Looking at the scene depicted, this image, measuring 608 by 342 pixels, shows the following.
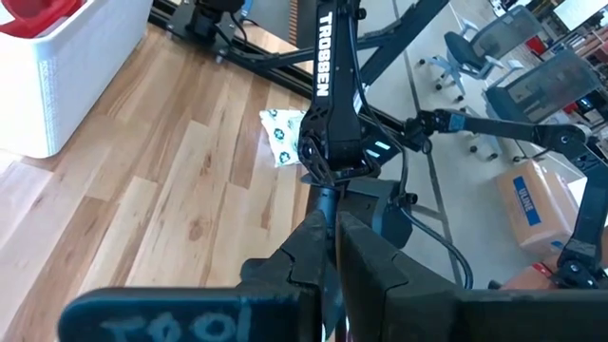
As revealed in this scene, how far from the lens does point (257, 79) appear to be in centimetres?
70.5

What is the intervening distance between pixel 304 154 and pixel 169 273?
0.244m

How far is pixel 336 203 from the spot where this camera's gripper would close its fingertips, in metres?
0.264

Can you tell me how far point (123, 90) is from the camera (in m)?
0.518

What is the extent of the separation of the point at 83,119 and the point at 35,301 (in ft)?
0.847

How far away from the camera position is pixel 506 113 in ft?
9.719

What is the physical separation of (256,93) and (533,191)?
305.7 centimetres

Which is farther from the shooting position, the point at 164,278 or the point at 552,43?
the point at 552,43

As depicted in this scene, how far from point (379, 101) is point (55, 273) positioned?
2.650 meters

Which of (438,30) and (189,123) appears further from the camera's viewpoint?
(438,30)

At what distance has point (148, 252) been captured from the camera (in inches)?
16.29

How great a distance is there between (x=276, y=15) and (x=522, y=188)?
273.7 centimetres

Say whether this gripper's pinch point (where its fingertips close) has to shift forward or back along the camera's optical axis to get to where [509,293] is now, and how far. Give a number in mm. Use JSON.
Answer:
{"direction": "back", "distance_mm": 74}

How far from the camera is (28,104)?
307 millimetres

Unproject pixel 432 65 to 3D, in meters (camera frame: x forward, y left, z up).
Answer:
(3.802, -1.575, 1.350)

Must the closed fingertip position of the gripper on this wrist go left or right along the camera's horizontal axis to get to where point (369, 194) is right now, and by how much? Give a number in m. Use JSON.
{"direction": "right", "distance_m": 0.057}

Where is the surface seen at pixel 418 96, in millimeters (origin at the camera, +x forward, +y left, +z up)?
(3200, -1173, 807)

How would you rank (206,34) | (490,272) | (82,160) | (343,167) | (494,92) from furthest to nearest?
(494,92)
(490,272)
(206,34)
(82,160)
(343,167)

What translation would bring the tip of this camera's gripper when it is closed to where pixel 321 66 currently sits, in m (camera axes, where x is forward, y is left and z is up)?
(0.249, -0.008, 0.145)

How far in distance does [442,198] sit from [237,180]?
2.260 m

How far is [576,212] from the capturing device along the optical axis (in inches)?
105.32

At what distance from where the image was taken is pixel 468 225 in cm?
244.4

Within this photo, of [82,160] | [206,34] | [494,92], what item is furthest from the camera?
[494,92]

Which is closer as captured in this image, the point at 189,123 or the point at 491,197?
the point at 189,123

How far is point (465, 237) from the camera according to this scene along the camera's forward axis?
7.681ft

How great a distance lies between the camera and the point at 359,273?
80 mm

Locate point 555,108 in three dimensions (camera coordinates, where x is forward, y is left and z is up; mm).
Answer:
(3000, -2458, 641)
